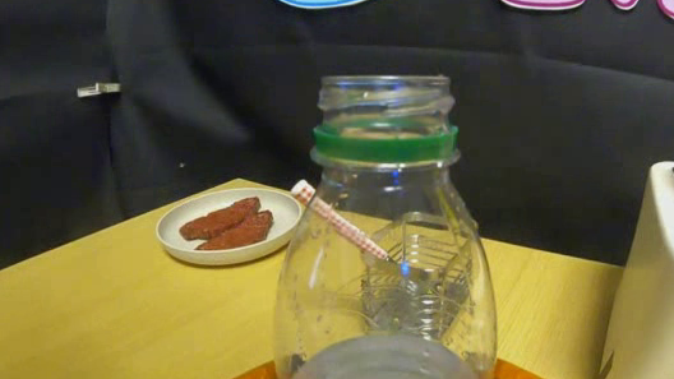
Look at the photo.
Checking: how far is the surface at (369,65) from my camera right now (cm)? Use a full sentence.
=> Along the camera's viewing axis, the surface at (369,65) is 58.8 cm out.
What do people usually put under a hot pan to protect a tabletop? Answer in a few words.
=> A trivet or heat-resistant mat
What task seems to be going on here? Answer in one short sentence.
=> A robot or gripper seems to be handling items on a table.
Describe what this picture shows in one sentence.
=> An open, clear container with a green ring around its neck stands in front of a wooden table holding a dish of reddish-brown food and a wire rack, with a black cloth behind.
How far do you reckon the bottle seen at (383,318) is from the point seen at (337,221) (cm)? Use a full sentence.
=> In the real scene, the bottle seen at (383,318) and the point seen at (337,221) are separated by 2.6 cm, point to point.
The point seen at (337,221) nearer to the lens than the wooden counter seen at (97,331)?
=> Yes
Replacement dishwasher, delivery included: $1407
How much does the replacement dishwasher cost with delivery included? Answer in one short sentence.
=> The dishwasher costs $1407.
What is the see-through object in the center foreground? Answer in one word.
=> Bottle
